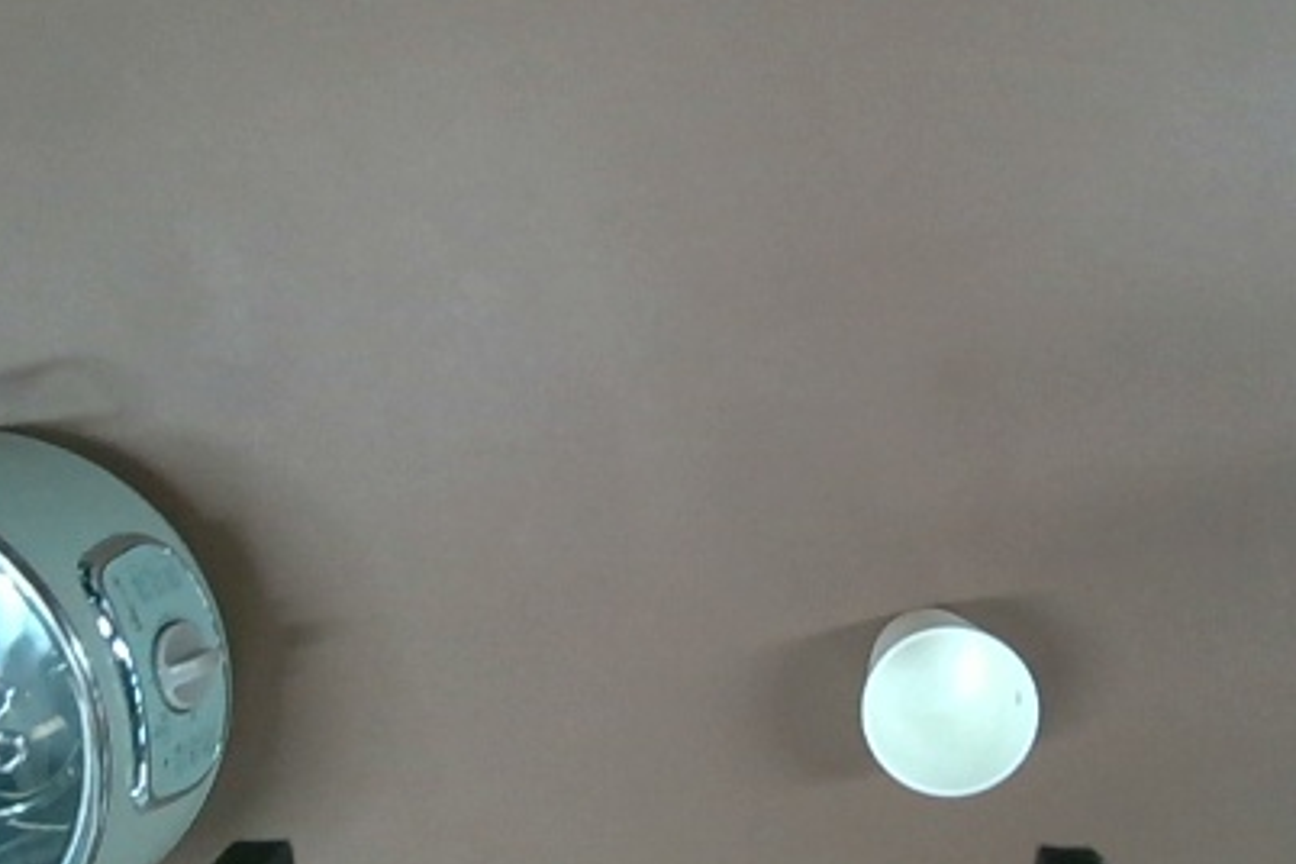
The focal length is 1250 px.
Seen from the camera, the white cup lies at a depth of 54.6 cm.
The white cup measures 7.5 cm across.
